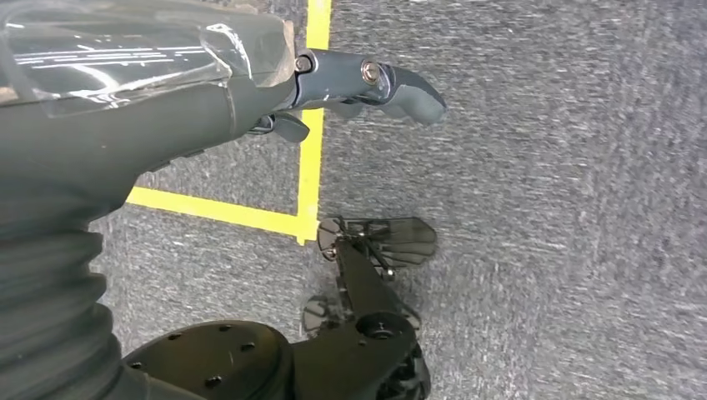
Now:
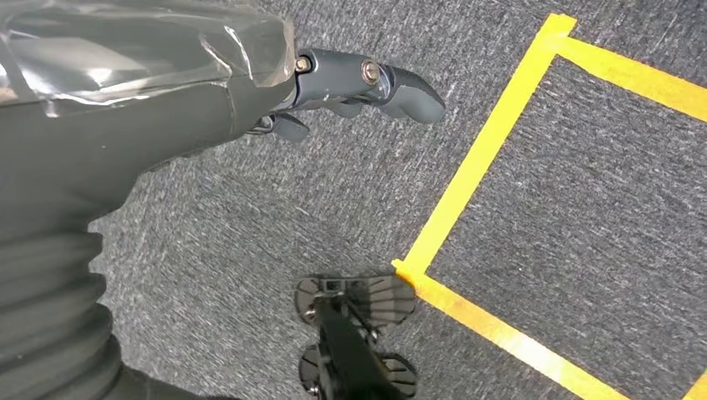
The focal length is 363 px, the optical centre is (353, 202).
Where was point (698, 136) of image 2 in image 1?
out of view
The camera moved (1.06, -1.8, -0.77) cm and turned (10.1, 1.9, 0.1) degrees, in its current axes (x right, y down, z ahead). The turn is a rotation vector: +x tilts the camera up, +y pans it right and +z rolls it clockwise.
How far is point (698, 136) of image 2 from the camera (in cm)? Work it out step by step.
In image 1: out of view, so can't triangulate
Estimated depth ≈ 24.5 cm
